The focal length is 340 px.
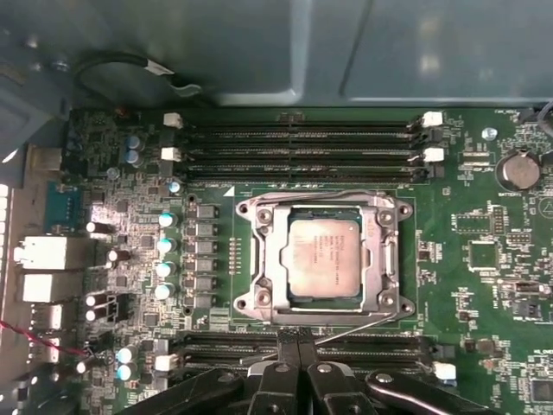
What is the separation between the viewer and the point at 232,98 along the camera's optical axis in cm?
20.9

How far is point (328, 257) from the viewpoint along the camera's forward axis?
0.629 ft

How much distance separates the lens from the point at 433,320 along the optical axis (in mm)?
194

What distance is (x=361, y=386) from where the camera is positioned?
0.335ft

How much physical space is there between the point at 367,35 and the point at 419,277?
131 mm

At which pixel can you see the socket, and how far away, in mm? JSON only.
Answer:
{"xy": [324, 254], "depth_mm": 192}

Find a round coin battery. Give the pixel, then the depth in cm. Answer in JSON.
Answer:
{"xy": [518, 169], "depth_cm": 19.5}

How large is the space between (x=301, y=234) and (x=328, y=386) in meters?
0.10

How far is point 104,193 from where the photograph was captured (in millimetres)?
210

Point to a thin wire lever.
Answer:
[349, 331]

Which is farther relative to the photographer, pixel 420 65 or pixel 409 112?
pixel 409 112

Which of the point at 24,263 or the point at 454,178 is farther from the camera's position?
the point at 454,178

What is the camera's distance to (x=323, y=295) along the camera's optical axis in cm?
19.0

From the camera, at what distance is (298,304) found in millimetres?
195

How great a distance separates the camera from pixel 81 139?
21.3cm

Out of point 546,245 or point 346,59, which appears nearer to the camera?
point 346,59

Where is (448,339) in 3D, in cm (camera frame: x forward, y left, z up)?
(19.2, -9.8, -7.3)

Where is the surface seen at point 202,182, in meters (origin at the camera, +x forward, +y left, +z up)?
(0.207, 0.043, 0.017)

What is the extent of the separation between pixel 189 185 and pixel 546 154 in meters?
0.21
